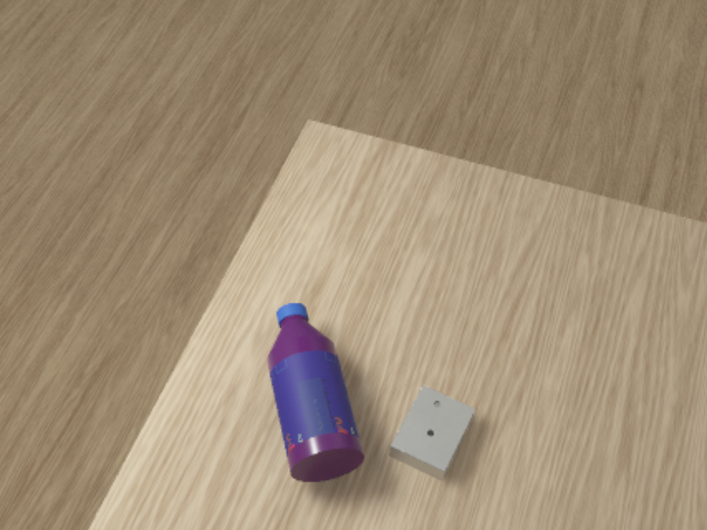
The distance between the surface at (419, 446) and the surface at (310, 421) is 10.7 cm.
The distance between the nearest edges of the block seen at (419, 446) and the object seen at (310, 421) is 2.8 cm.
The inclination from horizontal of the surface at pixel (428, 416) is 1°.
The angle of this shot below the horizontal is 54°.
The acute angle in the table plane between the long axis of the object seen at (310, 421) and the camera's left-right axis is 77°.
